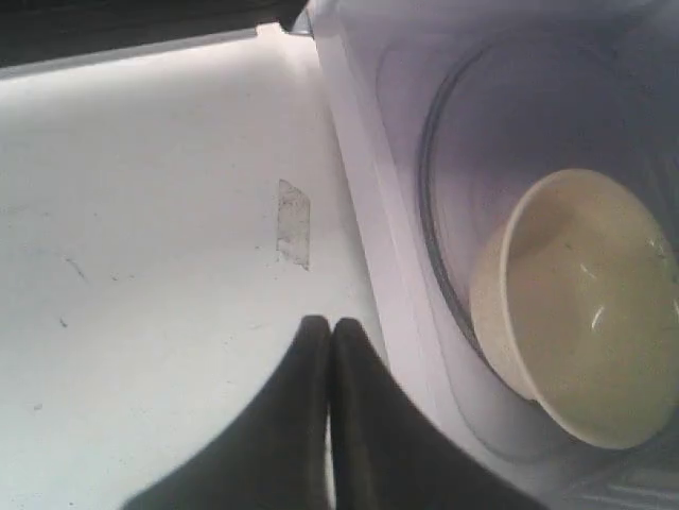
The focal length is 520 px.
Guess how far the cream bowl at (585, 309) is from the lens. The estimated depth of the cream bowl at (585, 309) from the camera is 31.8 centimetres.
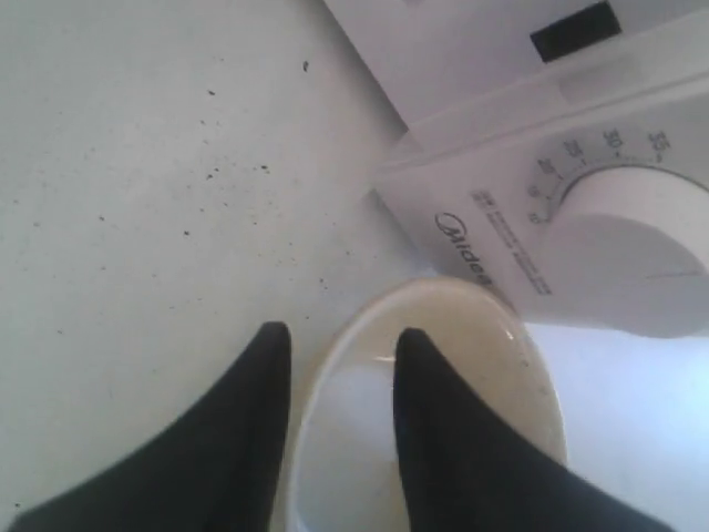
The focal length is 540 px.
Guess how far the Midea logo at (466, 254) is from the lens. The estimated depth of the Midea logo at (466, 254) from the camera is 19.2 centimetres.
